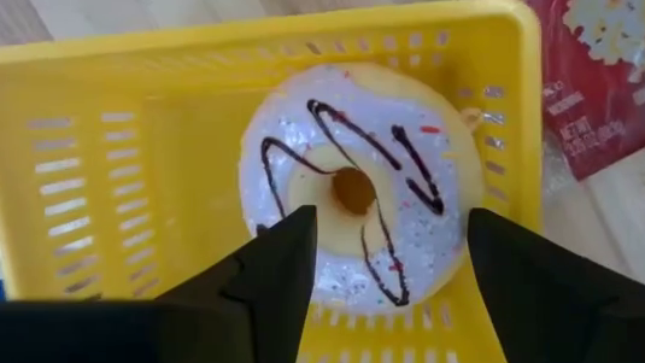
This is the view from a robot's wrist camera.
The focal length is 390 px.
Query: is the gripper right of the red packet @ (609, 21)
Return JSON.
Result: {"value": false}
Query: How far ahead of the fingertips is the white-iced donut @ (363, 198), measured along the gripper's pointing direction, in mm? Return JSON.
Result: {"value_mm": 22}
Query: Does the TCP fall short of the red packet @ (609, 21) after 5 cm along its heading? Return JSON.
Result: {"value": false}
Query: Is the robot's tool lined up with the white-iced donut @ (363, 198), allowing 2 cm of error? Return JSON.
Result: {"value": true}
